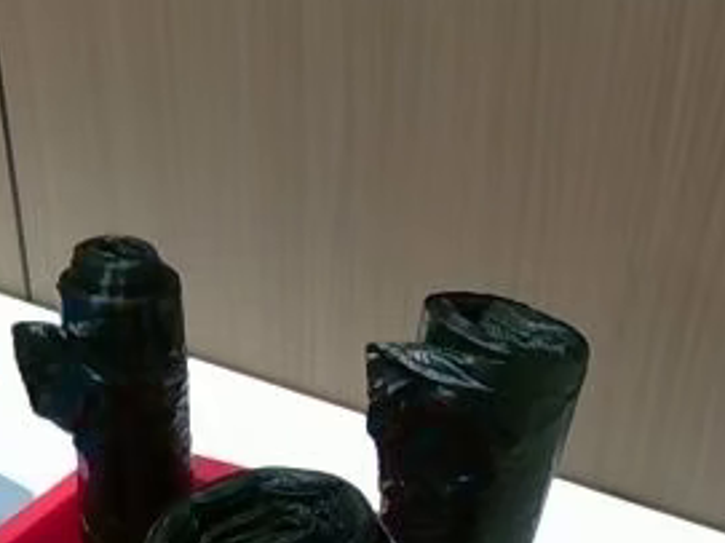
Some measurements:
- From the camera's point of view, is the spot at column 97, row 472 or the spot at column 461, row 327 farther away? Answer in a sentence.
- Of the spot at column 461, row 327 and the spot at column 97, row 472, the more distant from the viewpoint is the spot at column 97, row 472.
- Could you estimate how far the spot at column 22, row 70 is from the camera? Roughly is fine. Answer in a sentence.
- From where the picture was taken, the spot at column 22, row 70 is about 0.60 meters away.
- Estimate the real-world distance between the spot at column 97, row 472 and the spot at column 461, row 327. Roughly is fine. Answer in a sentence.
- The real-world distance between the spot at column 97, row 472 and the spot at column 461, row 327 is approximately 0.14 meters.
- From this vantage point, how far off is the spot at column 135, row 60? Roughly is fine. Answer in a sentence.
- The camera is separated from the spot at column 135, row 60 by 0.56 meters.
